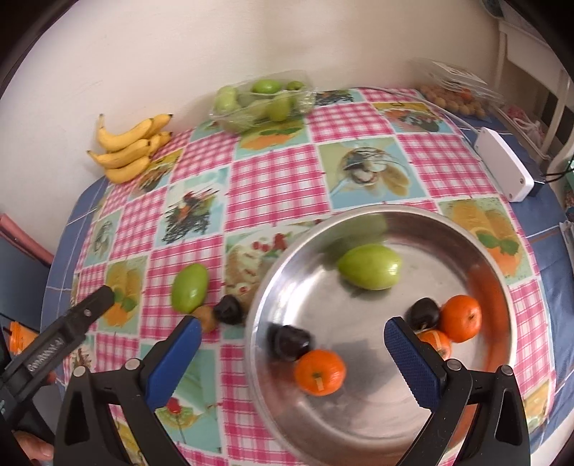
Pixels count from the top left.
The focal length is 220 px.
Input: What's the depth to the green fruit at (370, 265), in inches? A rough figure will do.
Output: About 7 inches from the camera.
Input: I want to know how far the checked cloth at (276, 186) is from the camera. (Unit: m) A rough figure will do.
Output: Its depth is about 0.27 metres.
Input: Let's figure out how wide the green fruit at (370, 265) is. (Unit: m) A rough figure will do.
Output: Something like 0.04 metres.
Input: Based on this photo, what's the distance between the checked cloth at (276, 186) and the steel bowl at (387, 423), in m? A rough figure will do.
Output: approx 0.28 metres
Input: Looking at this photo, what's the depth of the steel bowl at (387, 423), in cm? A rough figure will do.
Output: Approximately 13 centimetres.
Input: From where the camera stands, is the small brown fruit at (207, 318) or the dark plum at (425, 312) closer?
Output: The dark plum, by the look of it.
